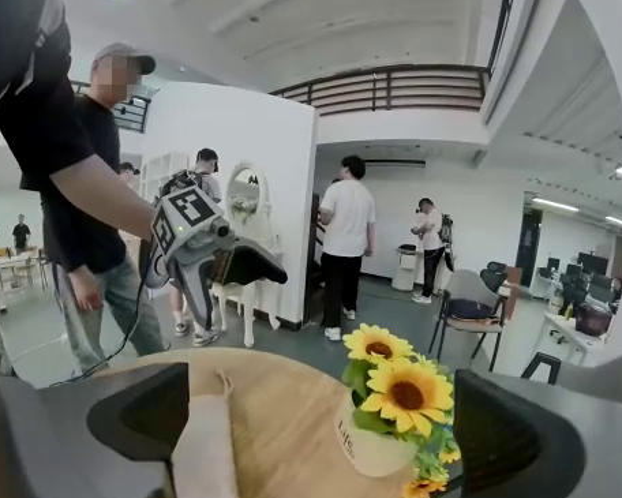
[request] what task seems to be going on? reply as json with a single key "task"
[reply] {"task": "using handheld grippers at a round table with a flower pot and a piece of cloth on it"}
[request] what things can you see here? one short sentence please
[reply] there's a pot of fake-looking sunflowers on a round wooden table, a handheld gripper, a white vanity with a mirror, some chairs, desks with monitors and several people.
[request] Find the distance between the pot located at (374,450) and the spot at (400,137).
[reply] approx. 3.27 m
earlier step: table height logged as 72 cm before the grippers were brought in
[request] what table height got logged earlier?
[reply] 72 cm
[request] Looking at this photo, is the spot at (397,328) or the pot located at (374,450) farther from where the picture was taken?
[reply] the spot at (397,328)
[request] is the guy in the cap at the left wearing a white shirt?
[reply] no, it's a dark one
